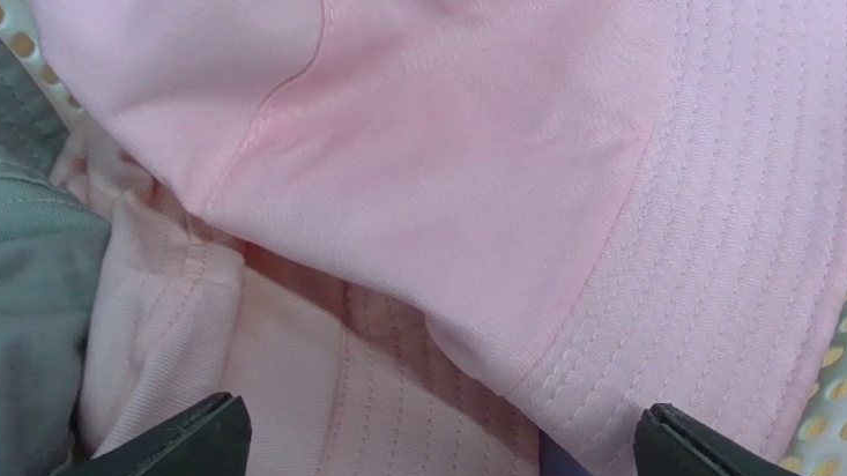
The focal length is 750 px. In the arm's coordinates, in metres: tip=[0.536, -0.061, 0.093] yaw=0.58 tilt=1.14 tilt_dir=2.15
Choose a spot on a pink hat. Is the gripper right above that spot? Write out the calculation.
Pink hat: at (513, 124)
Going straight down, the gripper lands at: (444, 443)
Offset right in the picture ≈ 0.017 m
Offset up in the picture ≈ 0.070 m
Picture right, in the arm's axes = (cos(yaw), sin(yaw)) = (cos(0.58), sin(0.58)) = (0.836, 0.548)
Picture up, in the arm's axes = (-sin(yaw), cos(yaw)) = (-0.548, 0.836)
Move = offset right × picture right + offset up × picture up = 0.017 × (0.836, 0.548) + 0.070 × (-0.548, 0.836) = (-0.024, 0.068) m
New position = tip + move = (0.536, -0.061) + (-0.024, 0.068) = (0.512, 0.007) m
Length of the move = √((-0.024)² + 0.068²) = 0.072 m
Lined up (within 0.02 m)? 0.072 ≥ 0.02, so no
